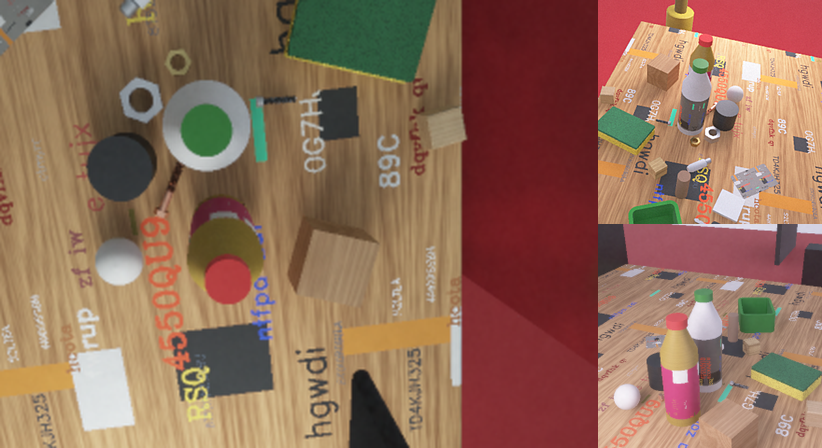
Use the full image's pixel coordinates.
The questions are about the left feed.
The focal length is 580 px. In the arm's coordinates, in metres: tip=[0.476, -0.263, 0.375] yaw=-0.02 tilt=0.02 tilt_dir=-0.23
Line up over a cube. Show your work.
Cube: at (331, 262)
Going straight down, the gripper lands at: (198, 172)
Error right in the image ≈ 0.109 m
Error up in the image ≈ -0.071 m
Image right, in the arm's axes = (cos(yaw), sin(yaw)) = (cos(-0.02), sin(-0.02)) = (1.000, -0.020)
Image up, in the arm's axes = (-sin(yaw), cos(yaw)) = (0.020, 1.000)
Move = error right × image right + error up × image up = 0.109 × (1.000, -0.020) + (-0.071) × (0.020, 1.000) = (0.108, -0.073) m
Goal = tip + move = (0.476, -0.263) + (0.108, -0.073) = (0.584, -0.336) m
Length of the move = √(0.108² + (-0.073)²) = 0.130 m
Lined up before moving (within 0.02 m)? 0.130 ≥ 0.02, so no
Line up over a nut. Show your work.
Nut: at (130, 107)
Going straight down, the gripper lands at: (198, 172)
Error right in the image ≈ -0.055 m
Error up in the image ≈ 0.057 m
Image right, in the arm's axes = (cos(yaw), sin(yaw)) = (cos(-0.02), sin(-0.02)) = (1.000, -0.020)
Image up, in the arm's axes = (-sin(yaw), cos(yaw)) = (0.020, 1.000)
Move = error right × image right + error up × image up = -0.055 × (1.000, -0.020) + 0.057 × (0.020, 1.000) = (-0.054, 0.058) m
Goal = tip + move = (0.476, -0.263) + (-0.054, 0.058) = (0.422, -0.205) m
Length of the move = √((-0.054)² + 0.058²) = 0.079 m
Lined up before moving (within 0.02 m)? 0.079 ≥ 0.02, so no
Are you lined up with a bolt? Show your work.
Bolt: at (168, 193)
Going straight down, the gripper lands at: (198, 172)
Error right in the image ≈ -0.027 m
Error up in the image ≈ -0.017 m
Image right, in the arm's axes = (cos(yaw), sin(yaw)) = (cos(-0.02), sin(-0.02)) = (1.000, -0.020)
Image up, in the arm's axes = (-sin(yaw), cos(yaw)) = (0.020, 1.000)
Move = error right × image right + error up × image up = -0.027 × (1.000, -0.020) + (-0.017) × (0.020, 1.000) = (-0.027, -0.016) m
Goal = tip + move = (0.476, -0.263) + (-0.027, -0.016) = (0.449, -0.279) m
Length of the move = √((-0.027)² + (-0.016)²) = 0.031 m
Lined up (within 0.02 m)? 0.031 ≥ 0.02, so no
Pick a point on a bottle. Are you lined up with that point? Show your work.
Bottle: at (225, 249)
Going straight down, the gripper lands at: (198, 172)
Error right in the image ≈ 0.019 m
Error up in the image ≈ -0.033 m
Image right, in the arm's axes = (cos(yaw), sin(yaw)) = (cos(-0.02), sin(-0.02)) = (1.000, -0.020)
Image up, in the arm's axes = (-sin(yaw), cos(yaw)) = (0.020, 1.000)
Move = error right × image right + error up × image up = 0.019 × (1.000, -0.020) + (-0.033) × (0.020, 1.000) = (0.018, -0.033) m
Goal = tip + move = (0.476, -0.263) + (0.018, -0.033) = (0.494, -0.296) m
Length of the move = √(0.018² + (-0.033)²) = 0.038 m
Lined up (within 0.02 m)? 0.038 ≥ 0.02, so no
